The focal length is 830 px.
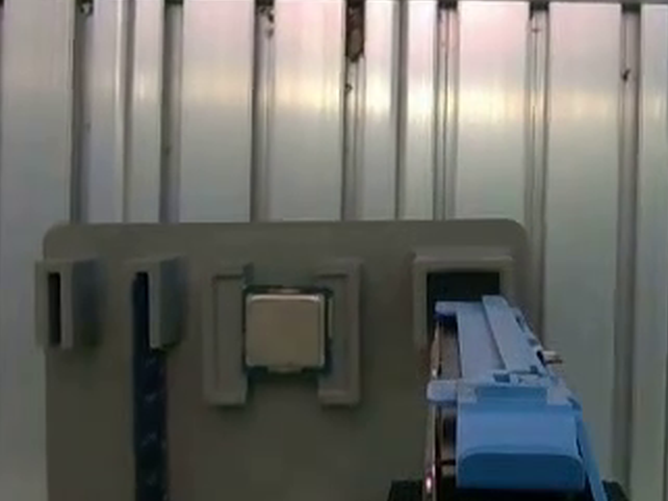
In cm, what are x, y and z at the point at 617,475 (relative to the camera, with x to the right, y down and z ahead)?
(12.2, 9.7, 34.9)

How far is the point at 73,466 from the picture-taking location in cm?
37.6

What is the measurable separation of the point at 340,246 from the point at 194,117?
0.086 metres

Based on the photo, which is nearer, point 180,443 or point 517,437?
point 517,437

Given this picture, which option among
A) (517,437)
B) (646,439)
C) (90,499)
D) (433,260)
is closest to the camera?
(517,437)

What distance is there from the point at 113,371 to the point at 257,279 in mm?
74

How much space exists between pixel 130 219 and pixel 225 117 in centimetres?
6.1

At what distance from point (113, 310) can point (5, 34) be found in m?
0.132

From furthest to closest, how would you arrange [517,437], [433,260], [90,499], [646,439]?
1. [90,499]
2. [646,439]
3. [433,260]
4. [517,437]

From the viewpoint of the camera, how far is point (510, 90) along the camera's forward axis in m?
0.348

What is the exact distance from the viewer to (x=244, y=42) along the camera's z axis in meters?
0.364

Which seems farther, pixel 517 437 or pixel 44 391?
pixel 44 391

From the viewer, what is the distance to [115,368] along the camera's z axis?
1.217 feet

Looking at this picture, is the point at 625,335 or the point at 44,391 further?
the point at 44,391

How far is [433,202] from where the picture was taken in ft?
1.163

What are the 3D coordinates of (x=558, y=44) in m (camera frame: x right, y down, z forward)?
(0.097, -0.089, 0.344)

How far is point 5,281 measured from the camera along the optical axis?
385 mm

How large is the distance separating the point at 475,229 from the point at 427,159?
0.037 meters

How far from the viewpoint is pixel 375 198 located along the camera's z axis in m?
0.358

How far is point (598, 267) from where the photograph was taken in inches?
13.64

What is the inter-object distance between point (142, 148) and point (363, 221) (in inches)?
4.06

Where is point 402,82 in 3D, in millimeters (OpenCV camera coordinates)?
(30, -73, 355)

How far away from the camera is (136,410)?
1.133ft
